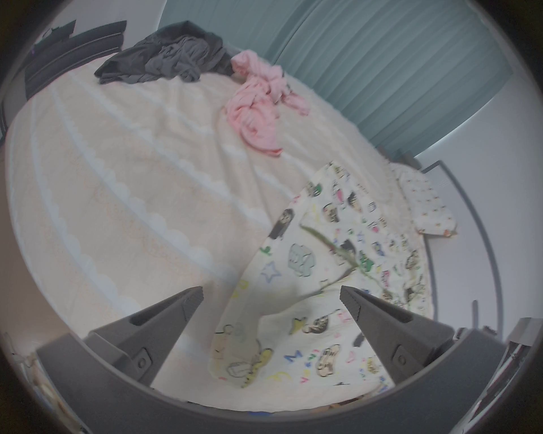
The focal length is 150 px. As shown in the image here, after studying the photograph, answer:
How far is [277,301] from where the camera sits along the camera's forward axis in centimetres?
14.2

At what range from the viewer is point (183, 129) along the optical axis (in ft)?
0.59

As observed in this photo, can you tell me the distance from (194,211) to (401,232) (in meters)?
0.65

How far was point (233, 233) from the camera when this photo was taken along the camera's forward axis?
156 millimetres

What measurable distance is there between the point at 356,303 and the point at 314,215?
0.16 metres

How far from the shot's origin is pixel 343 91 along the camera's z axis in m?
0.96

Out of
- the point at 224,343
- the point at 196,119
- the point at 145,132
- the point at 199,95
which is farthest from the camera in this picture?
the point at 199,95

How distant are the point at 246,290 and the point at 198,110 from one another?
0.30m

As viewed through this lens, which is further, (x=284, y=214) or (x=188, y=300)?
(x=284, y=214)

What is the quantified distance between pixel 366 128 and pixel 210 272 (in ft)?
5.51

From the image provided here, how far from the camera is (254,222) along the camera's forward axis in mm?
173

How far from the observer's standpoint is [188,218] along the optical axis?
139 millimetres

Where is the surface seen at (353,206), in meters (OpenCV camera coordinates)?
(0.186, -0.022, 0.302)

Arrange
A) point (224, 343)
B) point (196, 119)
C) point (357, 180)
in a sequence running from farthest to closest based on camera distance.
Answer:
1. point (357, 180)
2. point (196, 119)
3. point (224, 343)

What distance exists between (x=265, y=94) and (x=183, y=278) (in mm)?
424

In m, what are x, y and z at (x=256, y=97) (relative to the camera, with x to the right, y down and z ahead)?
(-0.029, -0.257, 0.260)

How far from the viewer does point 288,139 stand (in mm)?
301

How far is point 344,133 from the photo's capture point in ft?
2.03

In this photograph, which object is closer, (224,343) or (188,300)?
(188,300)

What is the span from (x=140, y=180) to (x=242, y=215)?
0.12 metres

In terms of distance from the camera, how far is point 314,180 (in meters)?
0.26

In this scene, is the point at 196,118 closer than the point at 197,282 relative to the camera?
No

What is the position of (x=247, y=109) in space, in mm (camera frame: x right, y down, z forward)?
(-44, -201, 234)
